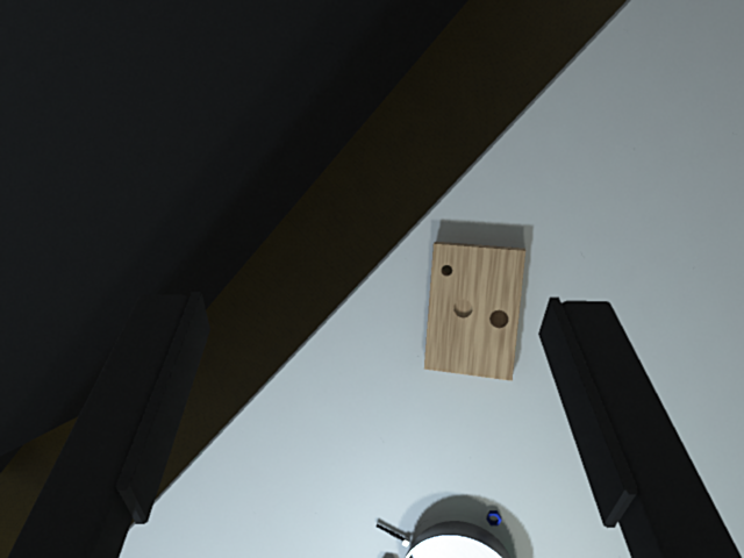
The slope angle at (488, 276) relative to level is 0 deg.
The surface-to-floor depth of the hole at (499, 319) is 0.01 m.
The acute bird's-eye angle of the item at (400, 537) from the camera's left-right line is 22 deg.
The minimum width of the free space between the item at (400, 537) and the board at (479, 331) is 0.14 m.
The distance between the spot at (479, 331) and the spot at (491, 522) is 0.15 m.
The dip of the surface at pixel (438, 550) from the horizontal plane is 0 deg.
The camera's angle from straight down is 17 deg.
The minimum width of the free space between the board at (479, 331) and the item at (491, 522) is 0.11 m.
